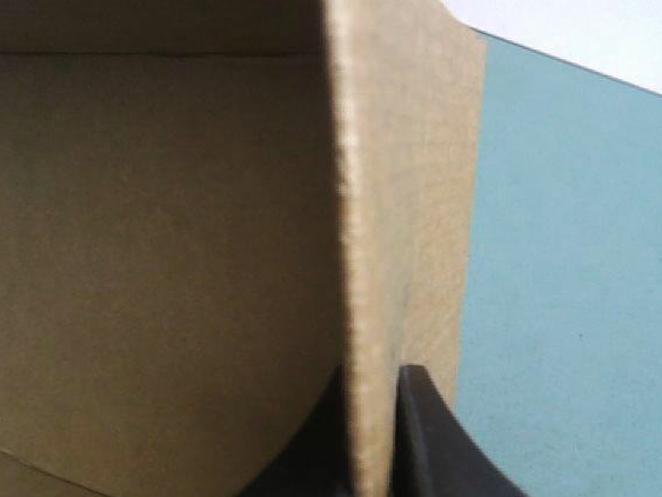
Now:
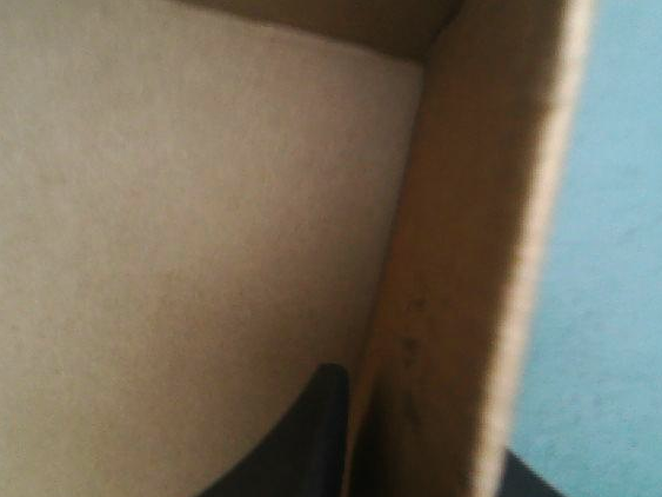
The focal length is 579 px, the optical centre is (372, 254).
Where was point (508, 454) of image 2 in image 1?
on the gripper
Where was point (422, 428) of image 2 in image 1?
on the gripper
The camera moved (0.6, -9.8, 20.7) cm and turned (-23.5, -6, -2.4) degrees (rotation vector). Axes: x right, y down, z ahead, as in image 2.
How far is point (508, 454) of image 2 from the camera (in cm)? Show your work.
Match in image 1: it moves with the camera, so can't triangulate
Estimated depth: about 8.7 cm
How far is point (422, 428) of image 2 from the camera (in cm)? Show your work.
Match in image 1: it moves with the camera, so can't triangulate
Estimated depth: about 7.8 cm
